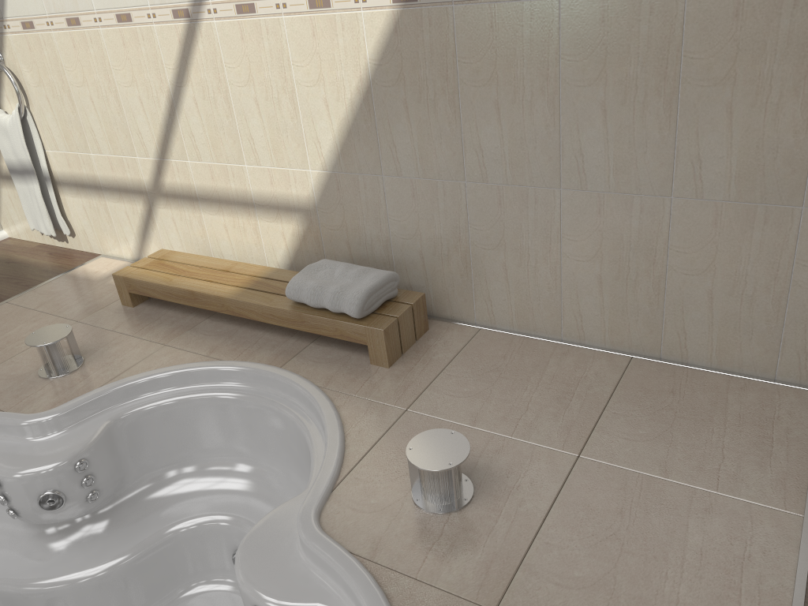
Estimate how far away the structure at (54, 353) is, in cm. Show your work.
Edges: (45, 326), (63, 375)
Actual size ≈ 17.9 cm
Size in pixels = √((63 - 45)² + (375 - 326)²) = 52 px
Focal length ≈ 700 px
Depth = focal length × actual size / size in pixels = 700 × 17.9 / 52 = 241.0 cm
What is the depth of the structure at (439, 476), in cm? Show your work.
Edges: (439, 428), (439, 513)
Actual size ≈ 20.1 cm
Size in pixels = 513 - 428 = 85 px
Depth = focal length × actual size / size in pixels = 700 × 20.1 / 85 = 165.5 cm
